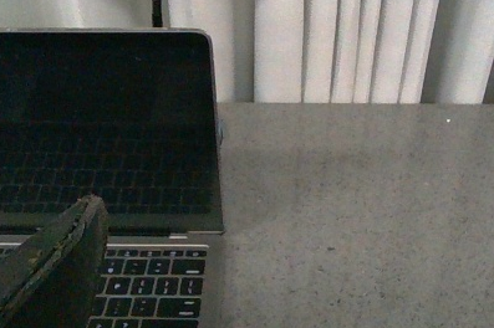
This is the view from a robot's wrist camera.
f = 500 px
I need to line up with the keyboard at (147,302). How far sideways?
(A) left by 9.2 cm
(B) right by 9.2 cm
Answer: A
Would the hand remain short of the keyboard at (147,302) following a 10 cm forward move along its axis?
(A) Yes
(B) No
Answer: A
